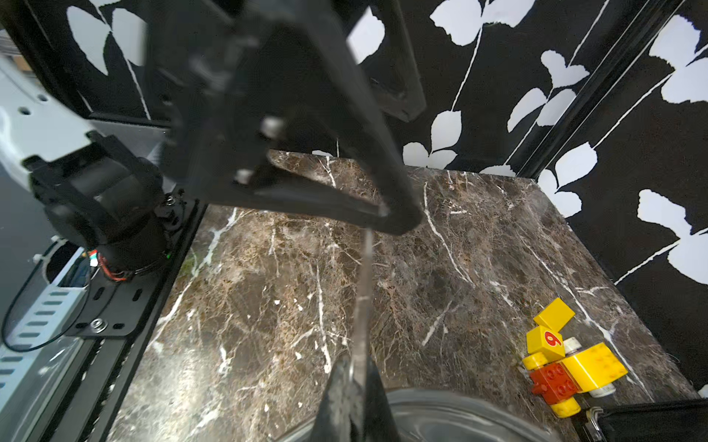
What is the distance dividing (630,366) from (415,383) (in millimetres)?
320

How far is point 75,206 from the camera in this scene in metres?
0.208

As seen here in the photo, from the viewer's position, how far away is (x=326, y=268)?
1.200 ft

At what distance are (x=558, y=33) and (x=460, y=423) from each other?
2.020ft

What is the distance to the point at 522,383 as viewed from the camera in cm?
30.9

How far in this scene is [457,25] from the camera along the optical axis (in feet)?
1.453

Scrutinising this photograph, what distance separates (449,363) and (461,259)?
0.164 m

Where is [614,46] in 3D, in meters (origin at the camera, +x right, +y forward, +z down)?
(0.485, 0.476, -0.304)

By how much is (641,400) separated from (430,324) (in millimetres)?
281

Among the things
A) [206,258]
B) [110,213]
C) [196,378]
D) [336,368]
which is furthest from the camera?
[206,258]

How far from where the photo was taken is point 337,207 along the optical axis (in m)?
0.093

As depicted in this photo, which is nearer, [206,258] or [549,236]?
[206,258]

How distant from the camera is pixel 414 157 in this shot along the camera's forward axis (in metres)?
0.624

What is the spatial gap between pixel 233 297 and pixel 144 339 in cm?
9.6

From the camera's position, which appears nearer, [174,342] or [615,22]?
[174,342]

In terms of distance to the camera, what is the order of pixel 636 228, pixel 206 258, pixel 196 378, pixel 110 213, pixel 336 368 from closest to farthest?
pixel 336 368 → pixel 110 213 → pixel 196 378 → pixel 206 258 → pixel 636 228

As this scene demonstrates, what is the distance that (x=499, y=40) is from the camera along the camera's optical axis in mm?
462

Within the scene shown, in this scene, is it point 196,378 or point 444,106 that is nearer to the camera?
point 196,378

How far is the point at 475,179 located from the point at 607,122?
0.256 m

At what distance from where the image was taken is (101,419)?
0.225 m

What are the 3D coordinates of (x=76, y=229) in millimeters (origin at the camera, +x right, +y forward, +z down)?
(-245, 216, 7)

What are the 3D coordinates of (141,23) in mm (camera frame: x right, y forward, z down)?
(-350, 412, -303)

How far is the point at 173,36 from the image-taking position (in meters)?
0.064
